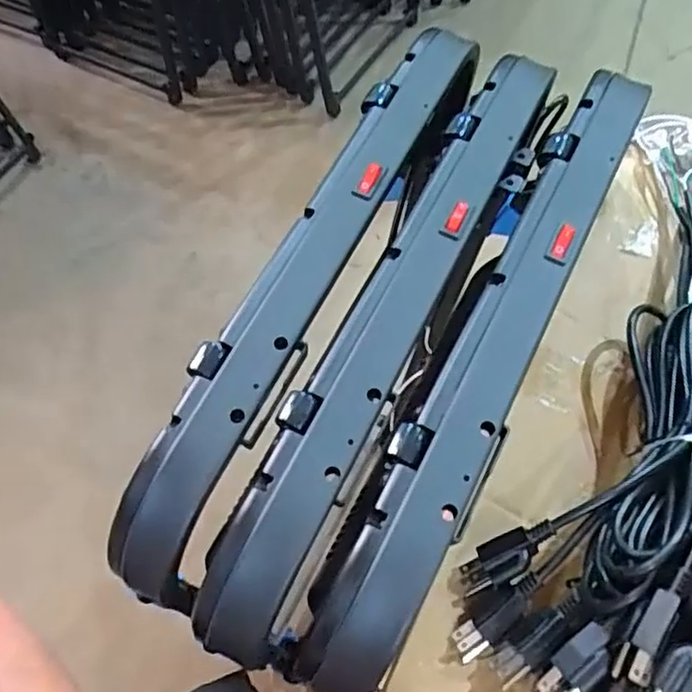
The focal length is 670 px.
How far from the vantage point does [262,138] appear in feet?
6.236

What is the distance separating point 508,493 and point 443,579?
7.7 centimetres

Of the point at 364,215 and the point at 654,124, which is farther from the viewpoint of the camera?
the point at 654,124

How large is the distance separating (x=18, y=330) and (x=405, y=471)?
1.591 m

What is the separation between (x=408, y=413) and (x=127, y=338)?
1.415 m

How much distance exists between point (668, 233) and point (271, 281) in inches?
14.12

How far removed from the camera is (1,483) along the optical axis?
5.458 feet

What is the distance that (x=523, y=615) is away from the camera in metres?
0.417

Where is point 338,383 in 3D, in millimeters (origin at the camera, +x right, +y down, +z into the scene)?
(-5, 21, 379)

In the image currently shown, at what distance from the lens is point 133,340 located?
1.664 meters

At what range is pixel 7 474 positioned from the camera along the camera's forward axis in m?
1.665

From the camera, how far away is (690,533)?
38.7 centimetres

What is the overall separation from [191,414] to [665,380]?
329 millimetres

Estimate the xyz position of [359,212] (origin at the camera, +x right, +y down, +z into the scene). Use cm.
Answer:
(0.9, -8.6, 43.3)

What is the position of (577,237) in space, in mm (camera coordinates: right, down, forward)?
(140, -66, 407)

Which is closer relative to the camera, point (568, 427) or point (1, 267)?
point (568, 427)

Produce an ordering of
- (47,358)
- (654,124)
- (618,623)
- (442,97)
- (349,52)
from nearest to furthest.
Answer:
(618,623) → (442,97) → (654,124) → (47,358) → (349,52)

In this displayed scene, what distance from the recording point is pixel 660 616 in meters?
0.366

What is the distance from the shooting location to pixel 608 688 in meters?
0.376

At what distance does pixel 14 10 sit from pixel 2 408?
1.415 m

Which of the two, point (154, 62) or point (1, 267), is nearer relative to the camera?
point (1, 267)

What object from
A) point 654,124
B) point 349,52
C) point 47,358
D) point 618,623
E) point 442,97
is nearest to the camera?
point 618,623

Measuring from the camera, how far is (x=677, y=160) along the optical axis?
57.9 centimetres
